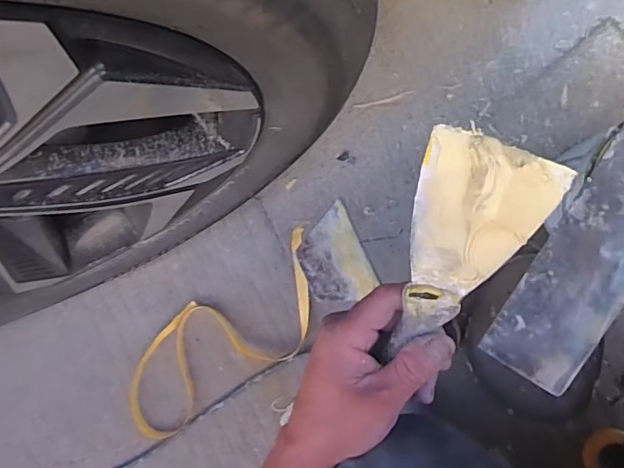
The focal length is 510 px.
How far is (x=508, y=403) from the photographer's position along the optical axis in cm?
63.4

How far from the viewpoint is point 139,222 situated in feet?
1.873

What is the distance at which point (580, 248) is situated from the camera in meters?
0.478

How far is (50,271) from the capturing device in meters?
0.554

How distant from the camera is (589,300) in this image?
0.474 meters

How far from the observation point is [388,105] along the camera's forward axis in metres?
0.653

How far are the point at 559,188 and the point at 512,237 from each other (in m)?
0.035

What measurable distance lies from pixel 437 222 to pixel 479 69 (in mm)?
425

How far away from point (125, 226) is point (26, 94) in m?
0.366

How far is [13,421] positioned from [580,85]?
88.8 cm

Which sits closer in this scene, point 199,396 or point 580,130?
point 580,130

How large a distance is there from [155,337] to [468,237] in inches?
20.23

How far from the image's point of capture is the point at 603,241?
18.62 inches

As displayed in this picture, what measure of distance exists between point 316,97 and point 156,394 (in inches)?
19.18

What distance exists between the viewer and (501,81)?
0.632 metres

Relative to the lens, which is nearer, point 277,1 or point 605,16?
point 277,1

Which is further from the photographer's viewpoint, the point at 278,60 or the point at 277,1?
the point at 278,60

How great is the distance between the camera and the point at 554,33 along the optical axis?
2.058 feet

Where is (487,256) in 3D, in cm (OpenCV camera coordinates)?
(9.9, 1.2, 28.7)

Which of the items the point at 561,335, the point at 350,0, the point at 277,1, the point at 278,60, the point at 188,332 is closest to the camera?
the point at 277,1

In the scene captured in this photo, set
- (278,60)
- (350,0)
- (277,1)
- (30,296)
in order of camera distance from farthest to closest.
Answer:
(30,296) → (278,60) → (350,0) → (277,1)

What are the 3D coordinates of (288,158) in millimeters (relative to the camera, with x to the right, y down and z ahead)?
(-24, -76, 514)

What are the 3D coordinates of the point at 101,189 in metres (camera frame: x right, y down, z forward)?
(-0.170, -0.036, 0.416)
